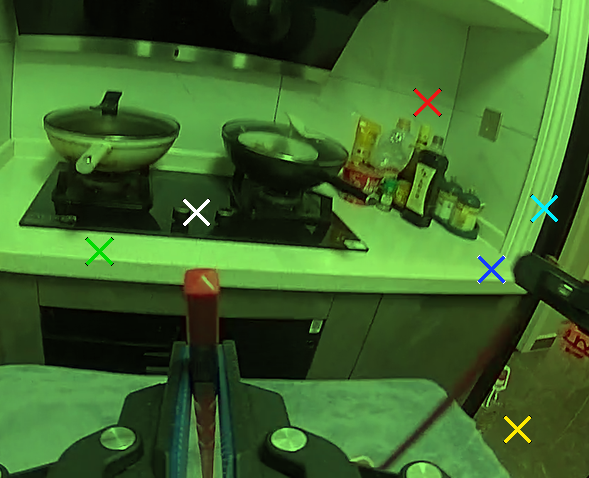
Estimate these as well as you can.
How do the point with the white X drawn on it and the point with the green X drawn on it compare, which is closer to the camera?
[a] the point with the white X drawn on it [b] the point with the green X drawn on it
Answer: [b] the point with the green X drawn on it
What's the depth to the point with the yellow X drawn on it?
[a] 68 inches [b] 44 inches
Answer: [a] 68 inches
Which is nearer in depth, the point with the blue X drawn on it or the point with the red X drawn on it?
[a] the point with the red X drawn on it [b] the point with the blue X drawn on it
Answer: [b] the point with the blue X drawn on it
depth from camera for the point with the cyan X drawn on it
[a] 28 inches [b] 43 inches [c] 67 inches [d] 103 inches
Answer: [b] 43 inches
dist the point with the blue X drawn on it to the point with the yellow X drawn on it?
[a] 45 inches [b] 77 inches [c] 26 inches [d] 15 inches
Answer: [a] 45 inches
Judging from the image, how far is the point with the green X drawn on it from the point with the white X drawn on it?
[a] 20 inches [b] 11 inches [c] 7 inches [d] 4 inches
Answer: [b] 11 inches
